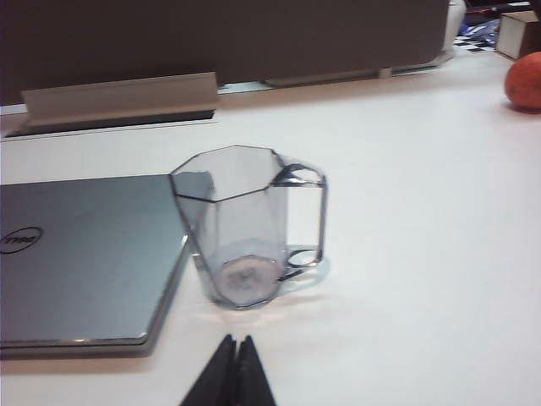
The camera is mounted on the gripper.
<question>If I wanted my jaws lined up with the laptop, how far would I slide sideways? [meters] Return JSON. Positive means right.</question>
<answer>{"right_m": -0.155}</answer>
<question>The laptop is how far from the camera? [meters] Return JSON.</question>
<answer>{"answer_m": 0.341}</answer>
